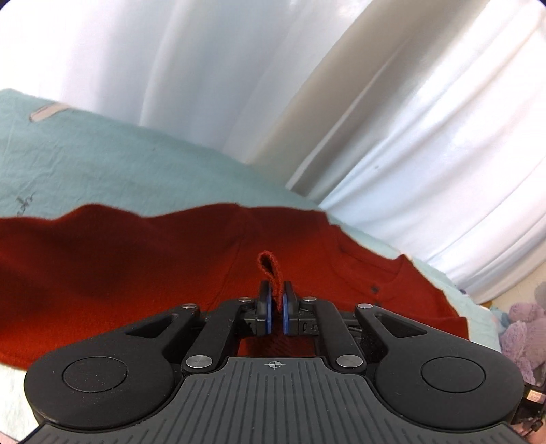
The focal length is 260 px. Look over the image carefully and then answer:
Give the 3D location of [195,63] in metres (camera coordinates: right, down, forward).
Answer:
(-0.097, -0.201, 0.263)

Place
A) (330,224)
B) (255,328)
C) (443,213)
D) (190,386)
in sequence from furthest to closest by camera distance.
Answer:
(443,213) → (330,224) → (255,328) → (190,386)

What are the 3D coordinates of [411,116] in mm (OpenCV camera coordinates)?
(190, -152, 297)

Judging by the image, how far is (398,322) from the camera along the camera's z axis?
0.079m

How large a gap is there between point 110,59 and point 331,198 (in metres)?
0.399

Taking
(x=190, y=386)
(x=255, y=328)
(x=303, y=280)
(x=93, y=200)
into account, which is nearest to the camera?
(x=190, y=386)

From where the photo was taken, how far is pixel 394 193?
40.2 centimetres

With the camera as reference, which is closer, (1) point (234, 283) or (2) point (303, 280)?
(1) point (234, 283)

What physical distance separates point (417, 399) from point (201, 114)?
1.171 feet

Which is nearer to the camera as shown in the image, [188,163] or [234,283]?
[234,283]

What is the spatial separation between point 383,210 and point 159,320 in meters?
0.427

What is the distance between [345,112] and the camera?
293mm

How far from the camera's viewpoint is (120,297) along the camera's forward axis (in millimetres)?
157

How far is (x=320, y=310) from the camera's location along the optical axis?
0.094 m

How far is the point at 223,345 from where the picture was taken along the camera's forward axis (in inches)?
2.70

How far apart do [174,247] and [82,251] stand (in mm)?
80

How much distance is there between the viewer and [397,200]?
1.358 feet

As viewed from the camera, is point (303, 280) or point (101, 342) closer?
point (101, 342)

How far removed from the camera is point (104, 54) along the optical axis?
0.764 ft

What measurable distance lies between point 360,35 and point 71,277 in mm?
355

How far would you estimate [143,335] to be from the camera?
0.073 meters

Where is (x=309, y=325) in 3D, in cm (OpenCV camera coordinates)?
(1.4, 3.9, 9.6)

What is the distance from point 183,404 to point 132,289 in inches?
5.82
